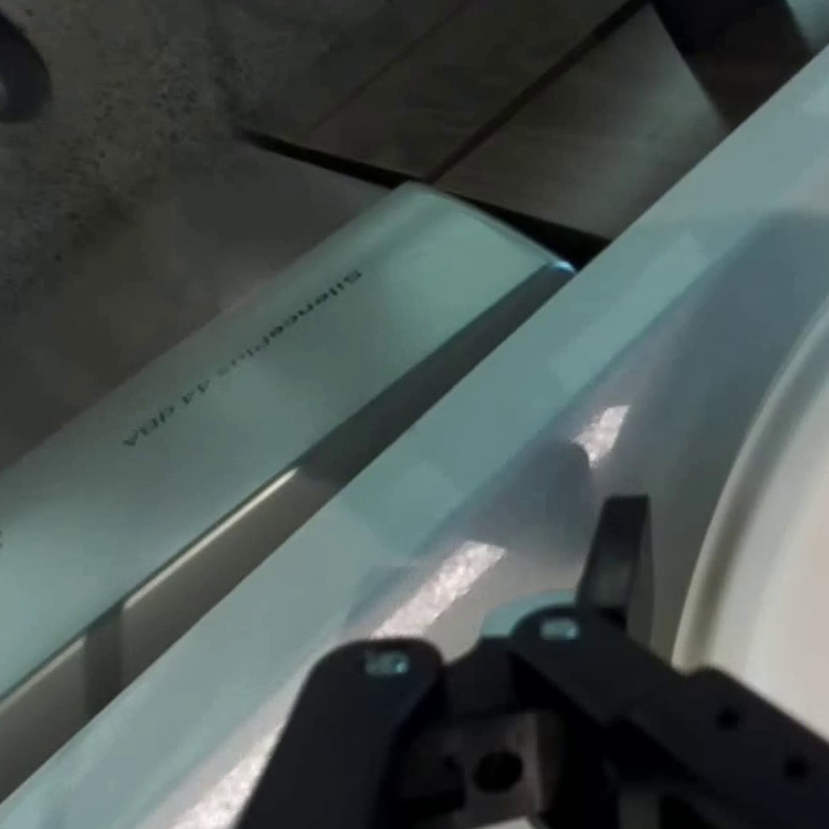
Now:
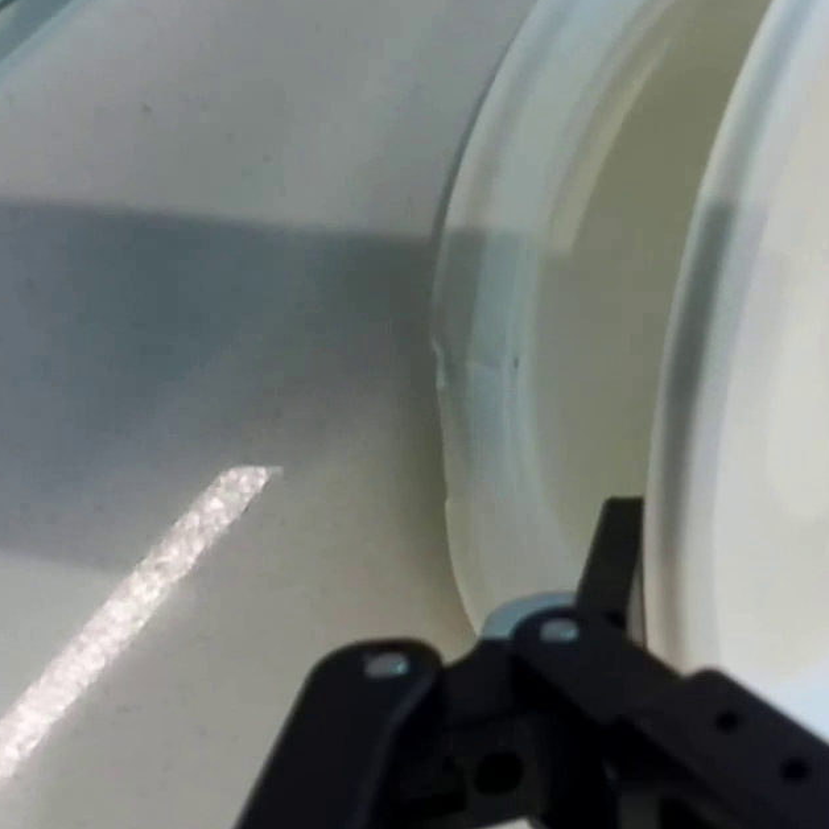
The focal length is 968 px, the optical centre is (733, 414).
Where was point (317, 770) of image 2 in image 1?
on the gripper
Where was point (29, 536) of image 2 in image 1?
hidden
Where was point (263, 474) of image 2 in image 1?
hidden
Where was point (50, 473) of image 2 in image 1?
hidden
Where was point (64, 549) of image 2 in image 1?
hidden
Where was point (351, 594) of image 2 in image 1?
hidden
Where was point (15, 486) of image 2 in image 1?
hidden
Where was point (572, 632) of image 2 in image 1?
on the gripper
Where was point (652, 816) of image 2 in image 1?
on the gripper
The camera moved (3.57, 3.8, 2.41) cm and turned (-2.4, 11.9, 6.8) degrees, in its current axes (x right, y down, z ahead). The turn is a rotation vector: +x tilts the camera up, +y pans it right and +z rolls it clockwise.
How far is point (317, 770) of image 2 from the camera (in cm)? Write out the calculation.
Match in image 1: it moves with the camera, so can't triangulate
Estimated depth ≈ 9.2 cm
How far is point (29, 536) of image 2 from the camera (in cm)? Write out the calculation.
Match in image 1: hidden, so can't triangulate
Estimated depth ≈ 13.8 cm
